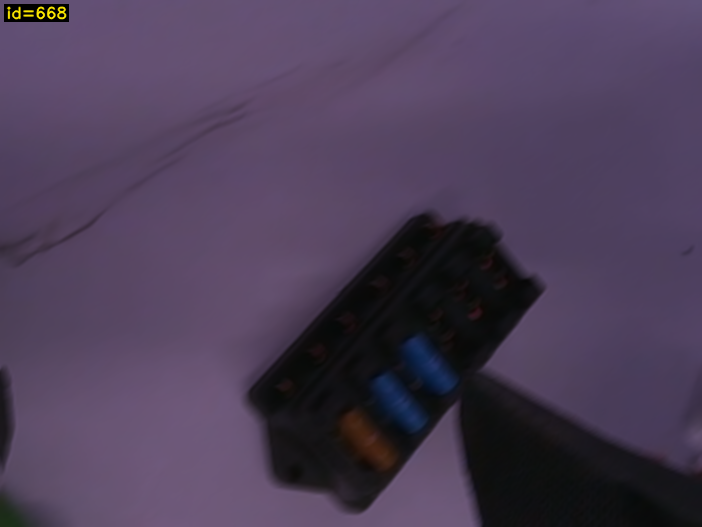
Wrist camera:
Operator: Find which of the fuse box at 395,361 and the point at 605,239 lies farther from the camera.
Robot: point at 605,239
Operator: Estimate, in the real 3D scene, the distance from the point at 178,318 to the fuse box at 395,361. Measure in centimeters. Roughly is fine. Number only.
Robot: 7
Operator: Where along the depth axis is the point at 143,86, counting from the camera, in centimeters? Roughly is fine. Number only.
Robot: 25
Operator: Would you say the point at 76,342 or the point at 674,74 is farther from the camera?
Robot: point at 674,74
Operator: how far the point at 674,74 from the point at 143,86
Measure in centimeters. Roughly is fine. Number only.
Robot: 24
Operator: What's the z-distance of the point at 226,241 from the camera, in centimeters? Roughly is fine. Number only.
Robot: 25
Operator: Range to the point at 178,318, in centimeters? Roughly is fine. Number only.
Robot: 24
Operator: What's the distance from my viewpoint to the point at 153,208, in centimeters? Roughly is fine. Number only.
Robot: 24
